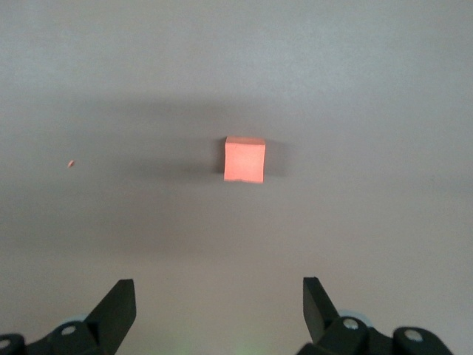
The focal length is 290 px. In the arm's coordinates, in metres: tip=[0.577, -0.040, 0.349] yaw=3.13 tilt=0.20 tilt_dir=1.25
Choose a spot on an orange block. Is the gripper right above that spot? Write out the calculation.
Orange block: at (244, 159)
Spot straight below the gripper: (241, 159)
Error right in the picture ≈ 0.005 m
Error up in the picture ≈ 0.001 m
Picture right, in the arm's axes = (cos(yaw), sin(yaw)) = (cos(3.13), sin(3.13)) = (-1.000, 0.012)
Picture up, in the arm's axes = (-sin(yaw), cos(yaw)) = (-0.012, -1.000)
Move = error right * picture right + error up * picture up = 0.005 * (-1.000, 0.012) + 0.001 * (-0.012, -1.000) = (-0.005, -0.001) m
New position = tip + move = (0.577, -0.040) + (-0.005, -0.001) = (0.572, -0.041) m
Length of the move = sqrt((-0.005)^2 + (-0.001)^2) = 0.005 m
Lined up (within 0.02 m)? 0.005 < 0.02, so yes
